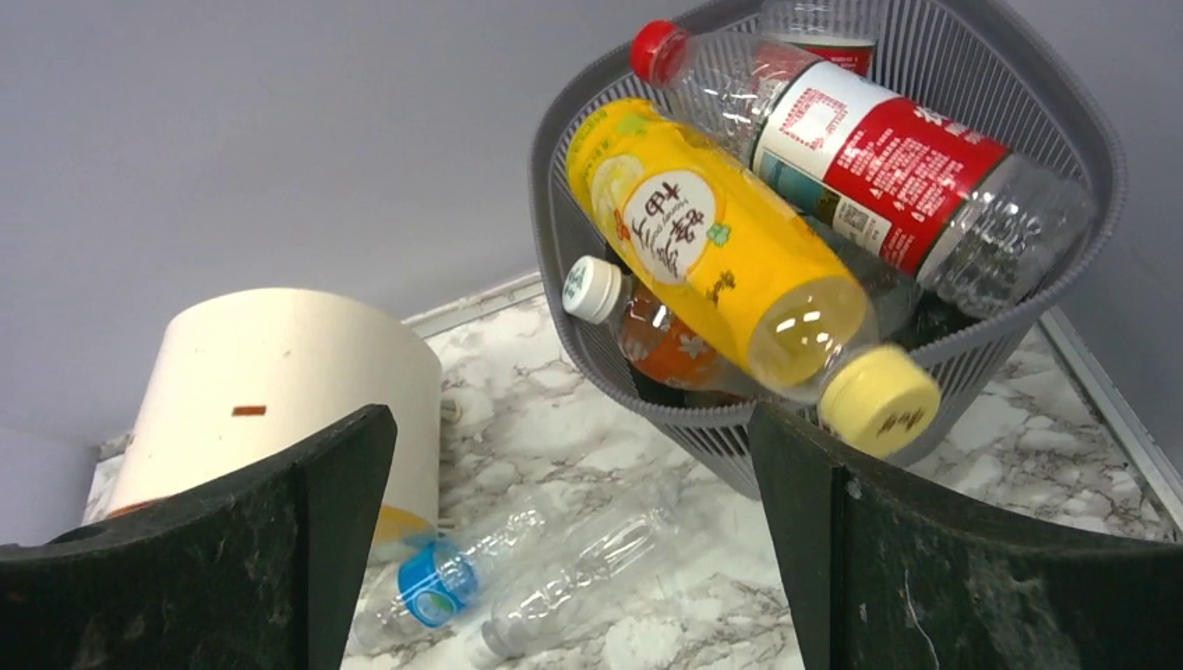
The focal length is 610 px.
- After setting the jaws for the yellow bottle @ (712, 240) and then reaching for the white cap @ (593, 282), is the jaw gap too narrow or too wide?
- Too wide
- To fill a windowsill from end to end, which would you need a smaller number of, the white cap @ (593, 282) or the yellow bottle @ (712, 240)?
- The yellow bottle
